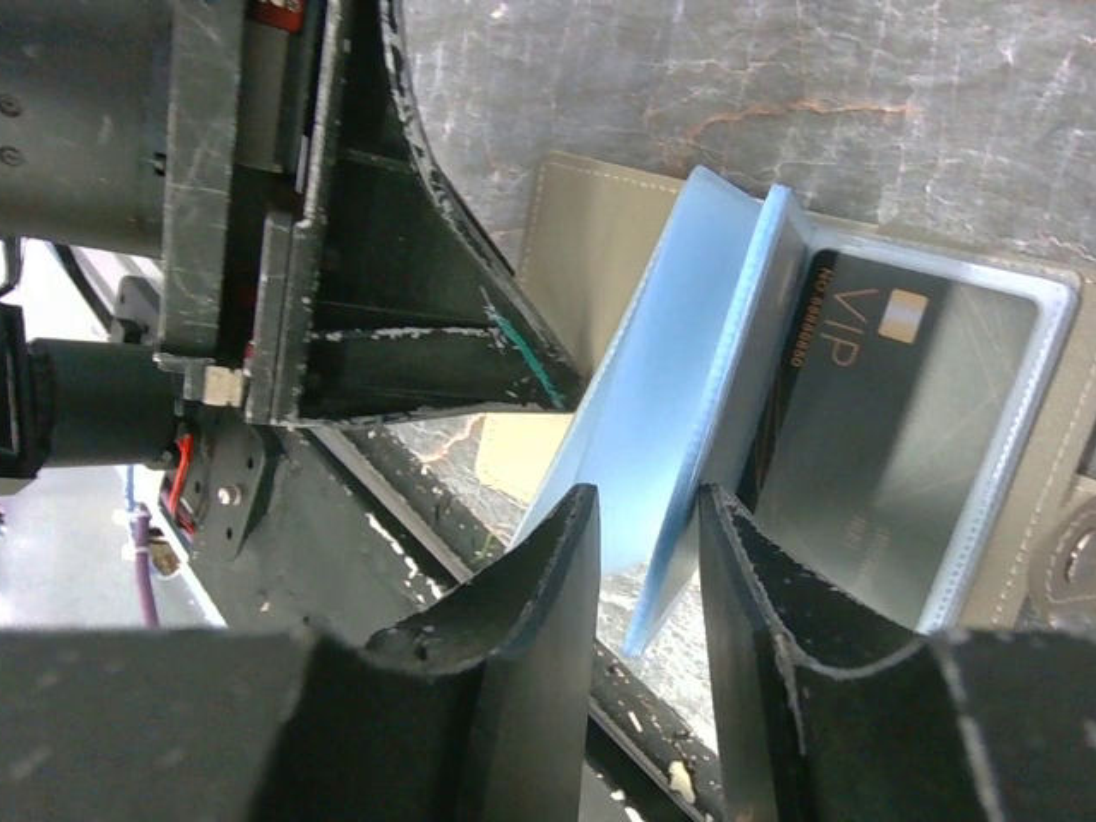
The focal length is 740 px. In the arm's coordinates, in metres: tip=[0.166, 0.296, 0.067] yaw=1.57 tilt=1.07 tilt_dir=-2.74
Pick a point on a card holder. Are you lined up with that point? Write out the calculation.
Card holder: at (1069, 521)
Going straight down, the gripper lands at: (761, 488)
Error right in the picture ~ 0.068 m
Error up in the picture ~ -0.006 m
Picture right, in the arm's axes = (cos(yaw), sin(yaw)) = (cos(1.57), sin(1.57)) = (0.001, 1.000)
Picture up, in the arm's axes = (-sin(yaw), cos(yaw)) = (-1.000, 0.001)
Move = error right * picture right + error up * picture up = 0.068 * (0.001, 1.000) + (-0.006) * (-1.000, 0.001) = (0.006, 0.068) m
Goal = tip + move = (0.166, 0.296) + (0.006, 0.068) = (0.172, 0.364) m
Length of the move = sqrt(0.006**2 + 0.068**2) = 0.068 m
Lined up (within 0.02 m)? 0.068 >= 0.02, so no
